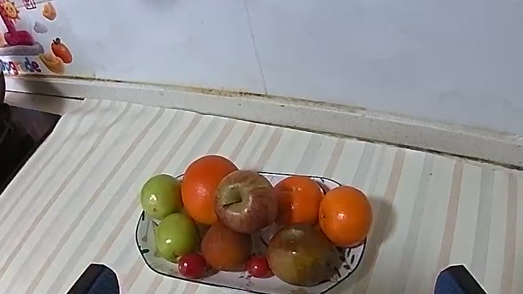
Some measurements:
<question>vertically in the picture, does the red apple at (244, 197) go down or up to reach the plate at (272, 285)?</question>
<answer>down</answer>
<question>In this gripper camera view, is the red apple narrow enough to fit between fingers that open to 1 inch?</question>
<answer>no</answer>
